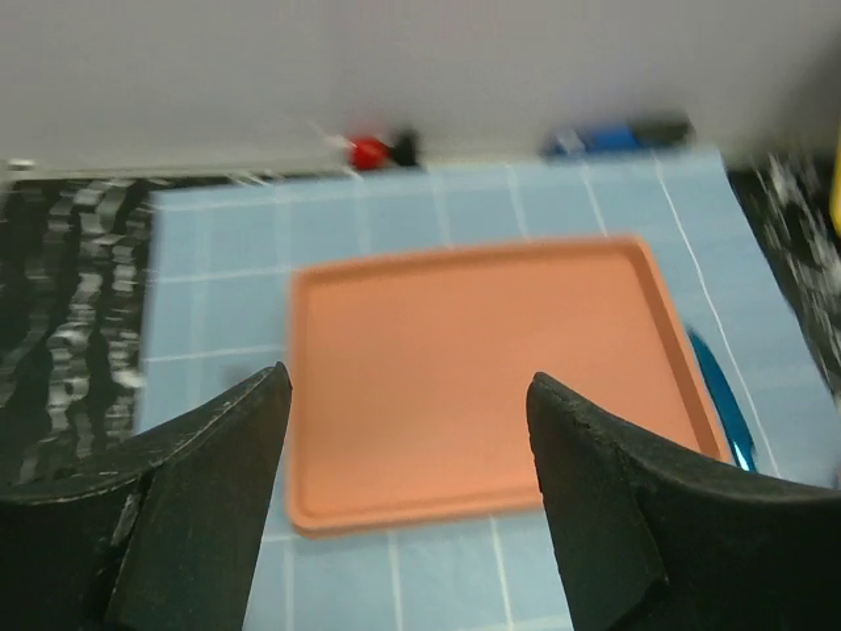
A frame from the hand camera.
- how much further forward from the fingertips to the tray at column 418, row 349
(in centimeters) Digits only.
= 19.2
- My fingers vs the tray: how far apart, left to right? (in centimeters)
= right 0.7
